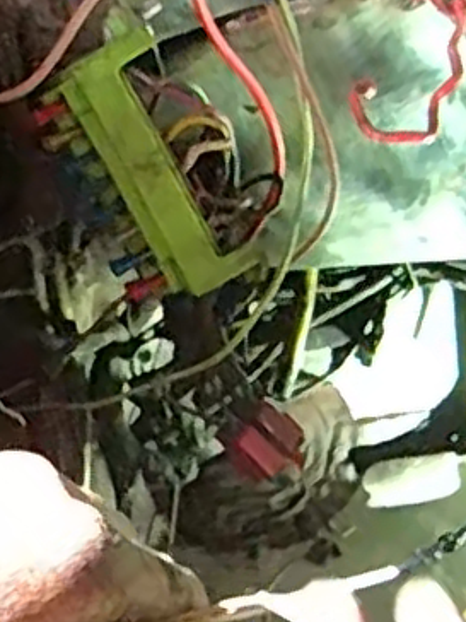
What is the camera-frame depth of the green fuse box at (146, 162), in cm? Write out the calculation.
Edges: (83, 56), (204, 294)
True size across the view ~ 9.2 cm
Apparent size = sqrt((204 - 83)**2 + (294 - 56)**2) = 267 px
Focal length ~ 1010 px
Depth = focal length * true size / apparent size = 1010 * 9.2 / 267 = 34.8 cm
